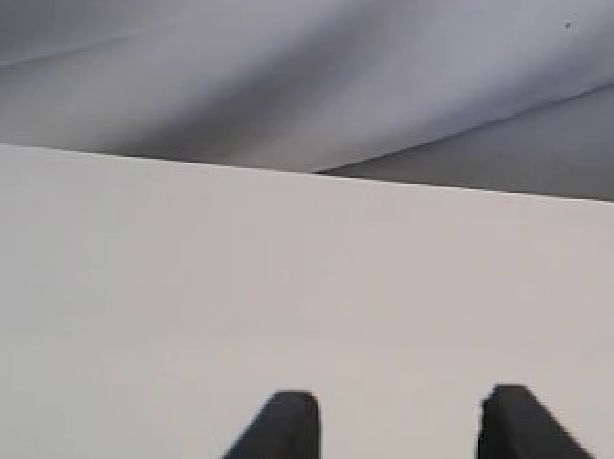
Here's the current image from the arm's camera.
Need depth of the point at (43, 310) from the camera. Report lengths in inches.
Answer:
Somewhere near 21.0 in.
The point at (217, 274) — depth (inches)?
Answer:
I'd say 22.7 in.
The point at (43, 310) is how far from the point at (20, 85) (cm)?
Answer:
About 52.5 cm, straight-line.
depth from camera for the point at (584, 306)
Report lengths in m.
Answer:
Roughly 0.561 m from the viewpoint.
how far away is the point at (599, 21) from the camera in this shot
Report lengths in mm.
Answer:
The depth is 919 mm.
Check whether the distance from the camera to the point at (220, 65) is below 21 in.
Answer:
No
